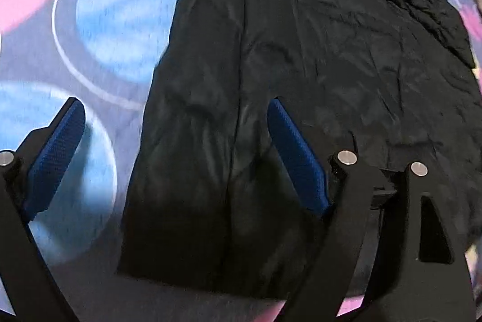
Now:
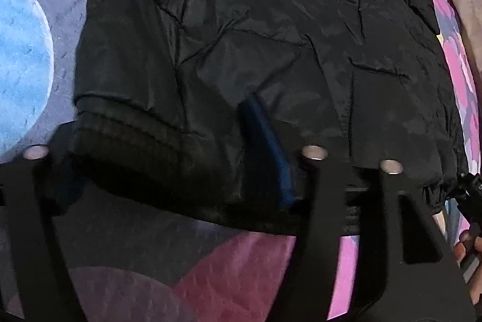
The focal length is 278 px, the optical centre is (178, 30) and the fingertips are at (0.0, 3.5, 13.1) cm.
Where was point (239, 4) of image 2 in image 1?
[286, 109]
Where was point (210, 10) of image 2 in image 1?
[260, 121]
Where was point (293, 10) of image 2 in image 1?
[335, 102]
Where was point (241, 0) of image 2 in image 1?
[289, 104]
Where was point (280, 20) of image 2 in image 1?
[324, 117]
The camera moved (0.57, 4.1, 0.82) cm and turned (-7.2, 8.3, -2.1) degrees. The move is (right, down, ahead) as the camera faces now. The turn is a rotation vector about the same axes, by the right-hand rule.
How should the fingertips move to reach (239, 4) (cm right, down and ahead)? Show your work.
Match in image 1: (286, 109)
Lens distortion: too large to triangulate
Estimated depth: about 14.8 cm
Right of the camera = (x - centre x) * depth / focal length = (239 - 178) * 14.8 / 278 = 3.2 cm
Down from the camera = (y - centre y) * depth / focal length = (4 - 30) * 14.8 / 278 = -1.4 cm
From the fingertips = (right, down, depth) - fingertips = (3.2, -1.4, 14.8) - (0.0, 3.5, 13.1) = (3.2, -4.9, 1.7) cm
If I closed now, would that point be between the fingertips? no
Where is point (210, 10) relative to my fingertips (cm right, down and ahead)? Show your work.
Match in image 1: (260, 121)
Lens distortion: too large to triangulate
Estimated depth: about 13.9 cm
Right of the camera = (x - centre x) * depth / focal length = (210 - 178) * 13.9 / 278 = 1.6 cm
Down from the camera = (y - centre y) * depth / focal length = (10 - 30) * 13.9 / 278 = -1.0 cm
From the fingertips = (right, down, depth) - fingertips = (1.6, -1.0, 13.9) - (0.0, 3.5, 13.1) = (1.6, -4.5, 0.8) cm
If I closed now, would that point be between the fingertips? no
